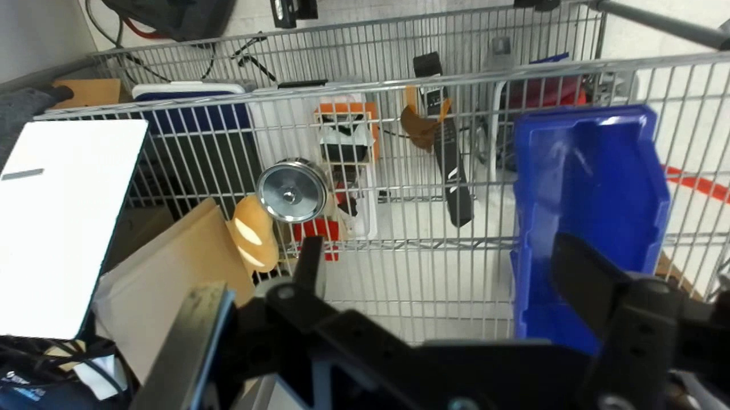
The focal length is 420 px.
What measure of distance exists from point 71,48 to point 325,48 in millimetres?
693

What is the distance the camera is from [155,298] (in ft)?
1.87

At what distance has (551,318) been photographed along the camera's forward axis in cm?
53.3

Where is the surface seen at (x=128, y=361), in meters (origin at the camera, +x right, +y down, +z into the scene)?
(-0.311, 0.203, 0.547)

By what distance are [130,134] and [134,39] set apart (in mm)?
820

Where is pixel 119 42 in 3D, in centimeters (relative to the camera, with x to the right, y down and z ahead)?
(-71.9, -48.0, 121.9)

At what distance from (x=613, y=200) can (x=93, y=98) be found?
1.13 meters

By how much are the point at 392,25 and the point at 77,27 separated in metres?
0.88

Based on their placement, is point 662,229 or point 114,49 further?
point 114,49

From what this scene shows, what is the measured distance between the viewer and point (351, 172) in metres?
1.03

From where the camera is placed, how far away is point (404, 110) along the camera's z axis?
54.1 centimetres

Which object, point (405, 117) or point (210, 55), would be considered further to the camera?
point (210, 55)

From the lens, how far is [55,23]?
3.593 ft

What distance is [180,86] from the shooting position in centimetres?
99.6

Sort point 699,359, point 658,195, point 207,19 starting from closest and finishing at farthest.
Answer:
point 699,359, point 658,195, point 207,19

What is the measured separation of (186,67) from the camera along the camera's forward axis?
1230 millimetres

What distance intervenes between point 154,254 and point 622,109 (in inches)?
23.56

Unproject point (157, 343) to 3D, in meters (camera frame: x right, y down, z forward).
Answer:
(-0.288, 0.189, 0.577)

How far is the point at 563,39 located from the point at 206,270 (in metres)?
0.98

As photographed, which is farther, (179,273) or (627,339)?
(179,273)

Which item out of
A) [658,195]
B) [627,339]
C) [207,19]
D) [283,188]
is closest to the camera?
[627,339]

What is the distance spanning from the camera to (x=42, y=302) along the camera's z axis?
49.6 centimetres

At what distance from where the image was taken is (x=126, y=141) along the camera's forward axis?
0.58 meters
